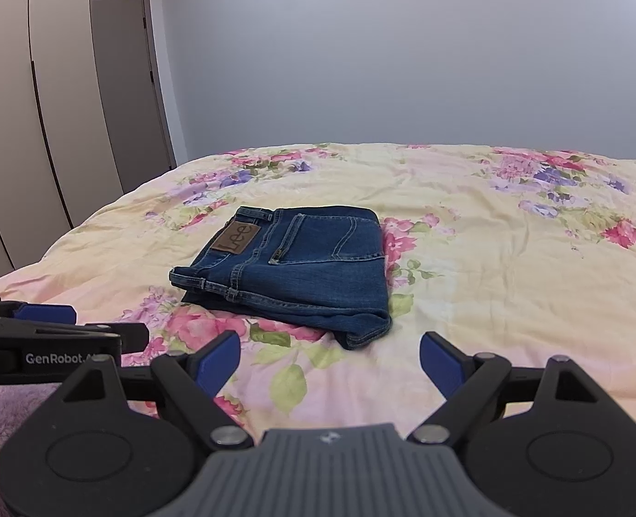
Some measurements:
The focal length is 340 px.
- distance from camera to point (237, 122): 2.7 m.
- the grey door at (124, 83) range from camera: 2.3 m.
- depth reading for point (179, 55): 2.6 m.
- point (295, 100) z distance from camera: 2.3 m.
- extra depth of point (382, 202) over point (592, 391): 0.6 m.
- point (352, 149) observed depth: 1.0 m.
